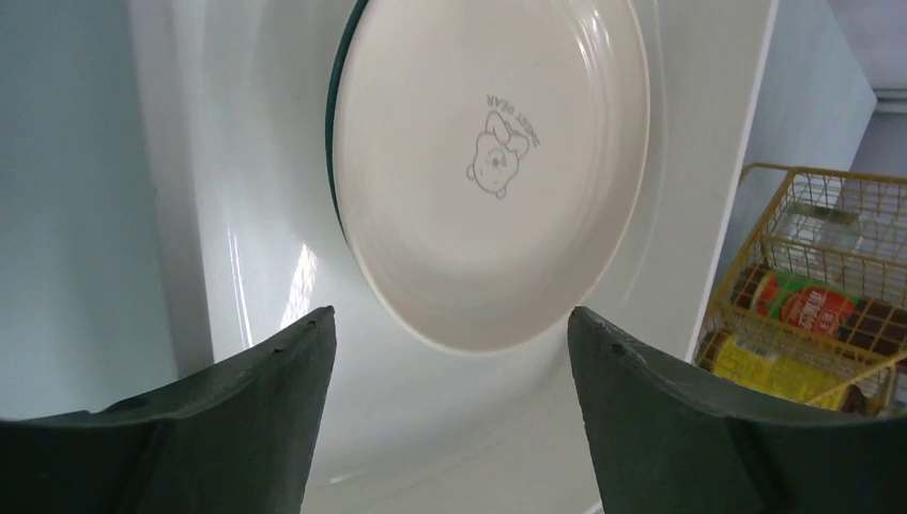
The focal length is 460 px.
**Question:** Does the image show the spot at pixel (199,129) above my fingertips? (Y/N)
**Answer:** Y

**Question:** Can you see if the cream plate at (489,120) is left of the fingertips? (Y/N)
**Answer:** N

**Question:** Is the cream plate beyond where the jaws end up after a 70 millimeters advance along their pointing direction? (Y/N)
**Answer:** Y

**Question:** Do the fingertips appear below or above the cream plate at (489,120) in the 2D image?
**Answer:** below

